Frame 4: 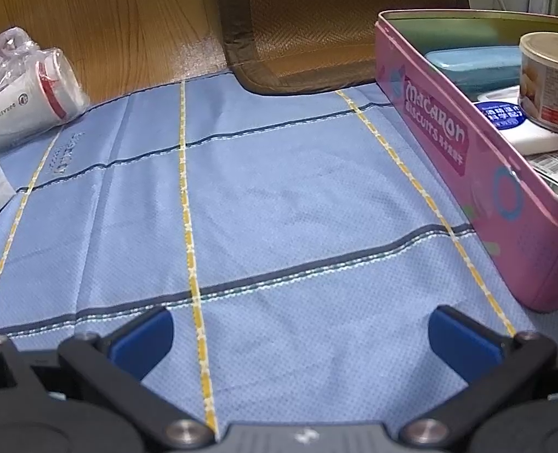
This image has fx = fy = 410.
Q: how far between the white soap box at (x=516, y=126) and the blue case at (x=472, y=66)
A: About 9.8 cm, straight-line.
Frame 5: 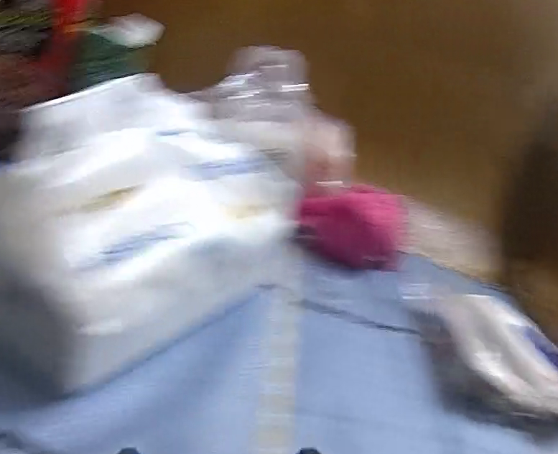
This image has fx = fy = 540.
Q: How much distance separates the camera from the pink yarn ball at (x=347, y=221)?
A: It's 38.0 cm away.
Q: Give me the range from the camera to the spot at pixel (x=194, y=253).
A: It's about 22.1 cm away.
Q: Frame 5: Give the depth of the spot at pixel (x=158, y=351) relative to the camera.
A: Approximately 21.5 cm.
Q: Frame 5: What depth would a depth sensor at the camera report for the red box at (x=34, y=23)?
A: Estimated at 36.5 cm.
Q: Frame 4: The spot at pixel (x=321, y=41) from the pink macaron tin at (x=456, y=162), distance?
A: roughly 34.0 cm
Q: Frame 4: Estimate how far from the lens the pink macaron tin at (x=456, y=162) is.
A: Somewhere near 23.7 cm.
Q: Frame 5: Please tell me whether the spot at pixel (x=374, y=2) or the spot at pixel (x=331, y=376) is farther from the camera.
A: That's the spot at pixel (x=374, y=2).
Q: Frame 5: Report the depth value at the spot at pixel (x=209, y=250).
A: That's 23.1 cm.
